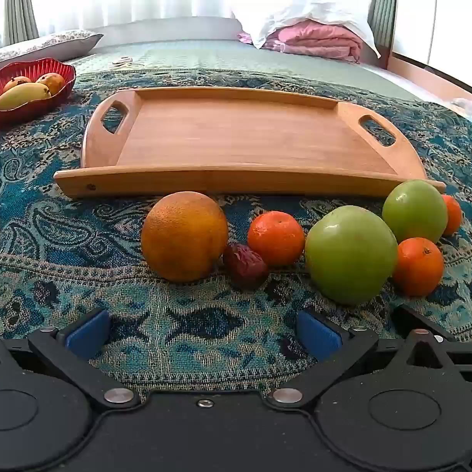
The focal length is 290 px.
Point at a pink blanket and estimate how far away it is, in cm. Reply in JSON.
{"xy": [318, 39], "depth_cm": 104.0}
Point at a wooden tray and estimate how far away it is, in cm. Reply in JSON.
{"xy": [237, 135], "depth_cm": 29.9}
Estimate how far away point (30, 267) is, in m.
0.159
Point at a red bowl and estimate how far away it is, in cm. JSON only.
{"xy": [22, 104], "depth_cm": 36.4}
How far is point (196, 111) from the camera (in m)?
0.351
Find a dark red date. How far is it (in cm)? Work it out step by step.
Location: (245, 266)
Endpoints: (224, 250), (262, 282)
Apparent span = √((262 - 224)² + (282 - 250)²) = 50 px
Real span ≈ 2.8 cm
Depth = focal length · real span / apparent span = 290 · 2.8 / 50 = 16.2 cm
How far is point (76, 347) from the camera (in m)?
0.103
